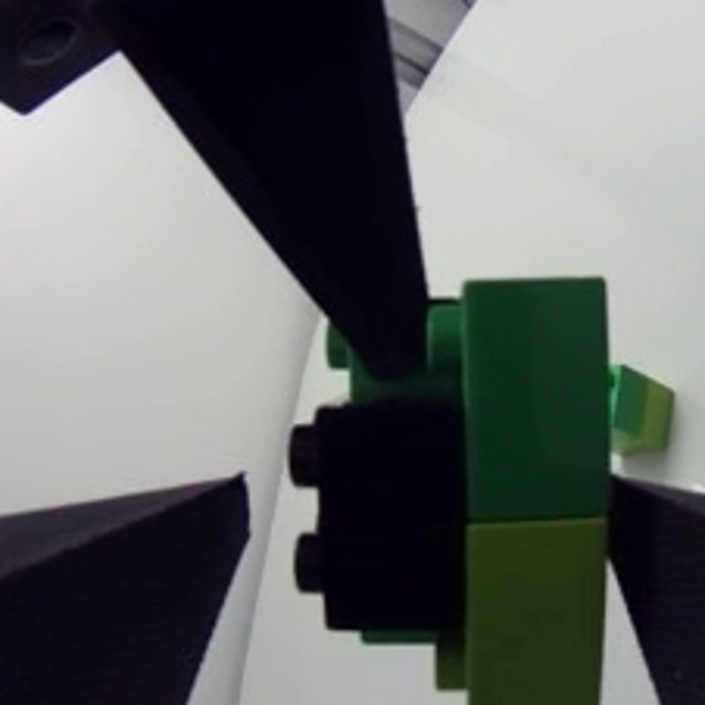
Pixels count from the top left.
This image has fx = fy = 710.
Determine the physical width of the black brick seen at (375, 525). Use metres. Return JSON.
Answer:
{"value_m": 0.019}
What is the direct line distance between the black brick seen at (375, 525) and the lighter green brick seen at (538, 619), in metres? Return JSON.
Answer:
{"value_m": 0.025}
